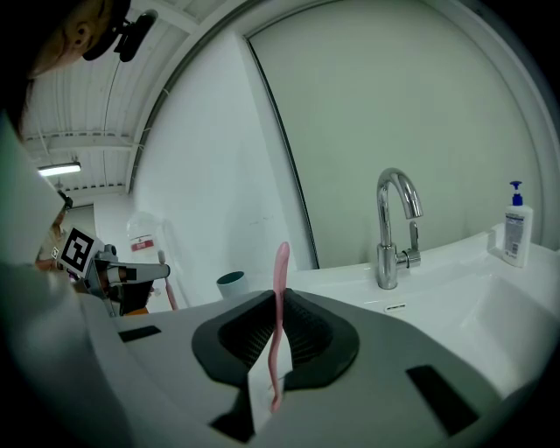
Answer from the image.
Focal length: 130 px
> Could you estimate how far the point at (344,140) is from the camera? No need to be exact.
Approx. 15 inches
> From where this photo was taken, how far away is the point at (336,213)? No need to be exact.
Approx. 17 inches
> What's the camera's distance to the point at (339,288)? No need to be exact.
Approx. 12 inches
